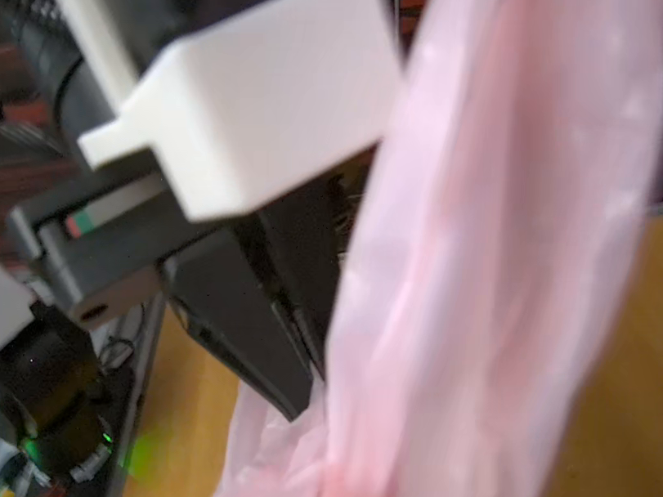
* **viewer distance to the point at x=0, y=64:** 61 cm.
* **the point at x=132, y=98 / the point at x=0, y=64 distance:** 64 cm.
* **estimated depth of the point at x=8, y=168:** 67 cm.
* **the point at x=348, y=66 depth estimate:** 7 cm.
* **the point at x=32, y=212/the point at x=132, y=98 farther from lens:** The point at x=32, y=212.
